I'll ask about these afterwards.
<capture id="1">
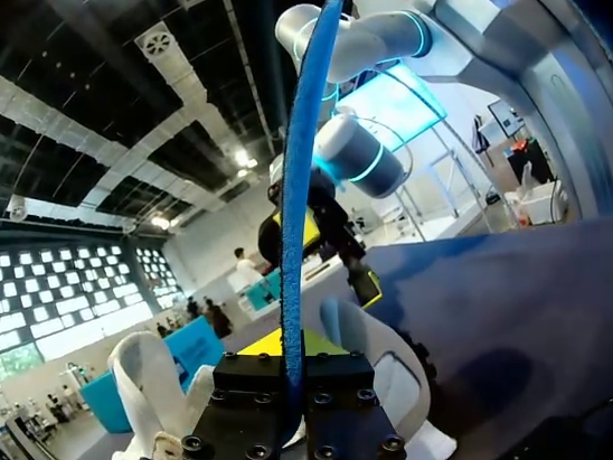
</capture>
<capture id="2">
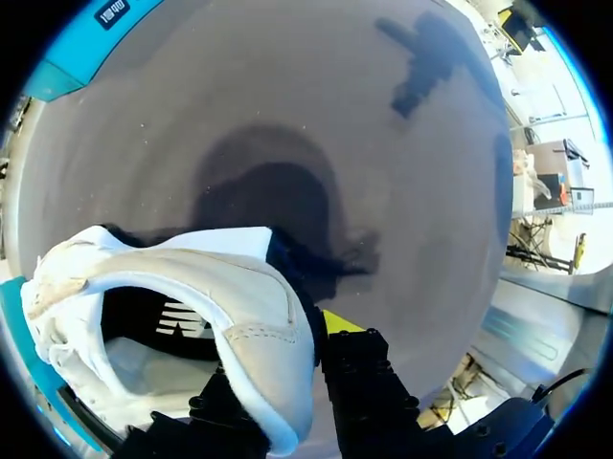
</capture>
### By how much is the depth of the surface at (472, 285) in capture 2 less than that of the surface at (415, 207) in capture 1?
12.3 ft

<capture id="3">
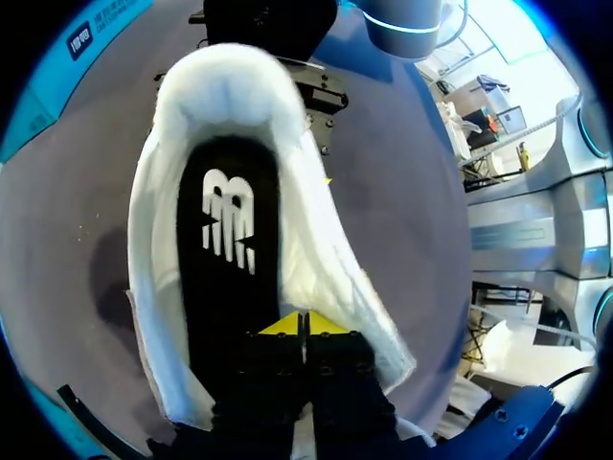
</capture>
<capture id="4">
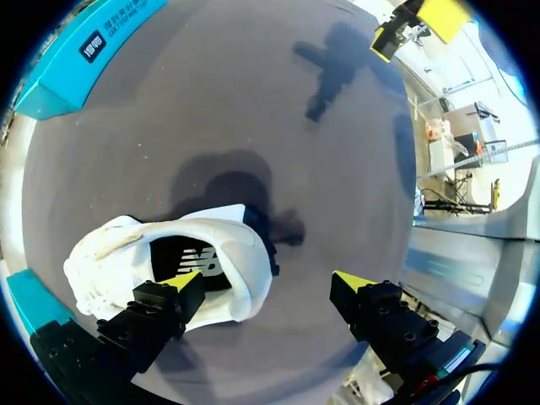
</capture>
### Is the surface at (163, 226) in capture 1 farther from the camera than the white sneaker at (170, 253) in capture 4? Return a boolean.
true

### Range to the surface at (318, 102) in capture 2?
~0.4 ft

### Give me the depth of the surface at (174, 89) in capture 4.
~0.6 ft

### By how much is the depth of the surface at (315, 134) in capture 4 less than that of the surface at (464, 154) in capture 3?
3.8 ft

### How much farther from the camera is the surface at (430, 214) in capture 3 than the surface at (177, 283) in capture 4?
0.5 ft

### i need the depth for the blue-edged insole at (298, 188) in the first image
~0.2 ft

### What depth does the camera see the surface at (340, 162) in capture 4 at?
~0.7 ft

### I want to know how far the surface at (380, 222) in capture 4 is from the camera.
~0.8 ft

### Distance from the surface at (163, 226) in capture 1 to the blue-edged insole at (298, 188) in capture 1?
~26.6 ft

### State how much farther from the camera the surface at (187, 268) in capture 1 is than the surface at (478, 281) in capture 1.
~21.1 ft

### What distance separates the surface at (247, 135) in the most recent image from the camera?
~0.7 ft

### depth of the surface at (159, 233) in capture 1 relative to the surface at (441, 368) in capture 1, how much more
~21.7 ft

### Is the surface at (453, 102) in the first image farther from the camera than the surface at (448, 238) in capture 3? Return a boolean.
true

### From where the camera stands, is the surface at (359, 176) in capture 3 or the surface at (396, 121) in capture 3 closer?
the surface at (359, 176) in capture 3

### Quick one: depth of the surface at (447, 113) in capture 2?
~0.5 ft

